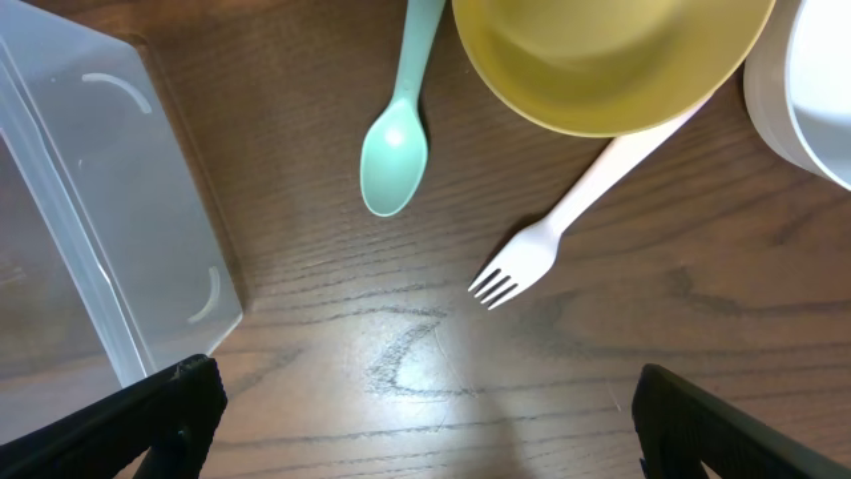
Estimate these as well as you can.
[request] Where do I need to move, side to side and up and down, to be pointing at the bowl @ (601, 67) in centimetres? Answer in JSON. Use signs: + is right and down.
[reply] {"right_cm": 8.5, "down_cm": -6.0}
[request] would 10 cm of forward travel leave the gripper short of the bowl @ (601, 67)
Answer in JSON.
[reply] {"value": true}
